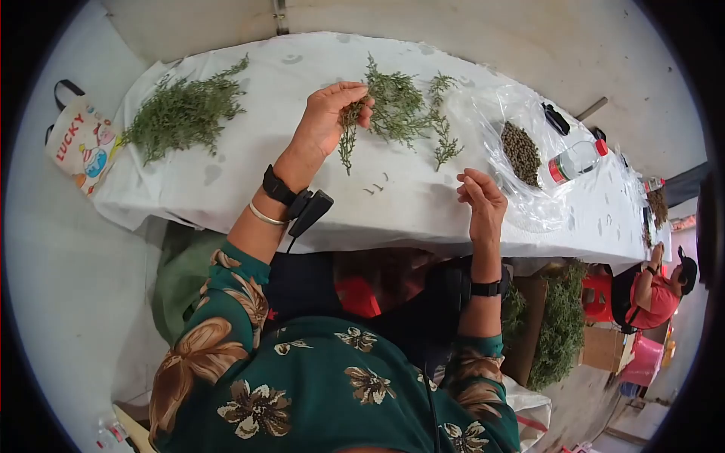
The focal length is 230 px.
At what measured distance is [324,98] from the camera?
255mm

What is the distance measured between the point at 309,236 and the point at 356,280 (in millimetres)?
462

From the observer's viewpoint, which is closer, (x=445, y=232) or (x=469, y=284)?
(x=469, y=284)

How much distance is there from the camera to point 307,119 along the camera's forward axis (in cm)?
25.9

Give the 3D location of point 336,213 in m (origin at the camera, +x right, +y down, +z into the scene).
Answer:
(-0.042, -0.031, 0.396)

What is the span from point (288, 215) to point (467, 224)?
31.8cm

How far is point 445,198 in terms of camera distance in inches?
16.16

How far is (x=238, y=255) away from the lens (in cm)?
29.5

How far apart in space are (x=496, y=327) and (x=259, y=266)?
405 millimetres

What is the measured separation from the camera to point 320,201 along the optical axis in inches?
11.62

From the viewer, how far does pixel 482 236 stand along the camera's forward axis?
1.082 ft

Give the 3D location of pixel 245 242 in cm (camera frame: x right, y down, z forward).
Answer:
(-15.9, 1.6, 29.1)

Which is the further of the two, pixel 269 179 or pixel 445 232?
pixel 445 232

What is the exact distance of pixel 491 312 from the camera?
331 mm

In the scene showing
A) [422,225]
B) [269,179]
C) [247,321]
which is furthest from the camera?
[422,225]

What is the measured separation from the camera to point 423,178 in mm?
411

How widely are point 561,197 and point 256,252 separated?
65.4 centimetres

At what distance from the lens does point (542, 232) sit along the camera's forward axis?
1.355 feet

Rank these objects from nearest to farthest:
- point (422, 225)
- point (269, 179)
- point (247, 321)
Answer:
point (247, 321)
point (269, 179)
point (422, 225)

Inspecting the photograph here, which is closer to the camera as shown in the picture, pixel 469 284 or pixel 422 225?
pixel 469 284

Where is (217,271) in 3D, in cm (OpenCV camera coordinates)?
(-19.5, 5.4, 26.9)

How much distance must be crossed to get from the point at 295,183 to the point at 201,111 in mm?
319

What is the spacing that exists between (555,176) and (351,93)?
0.455 meters
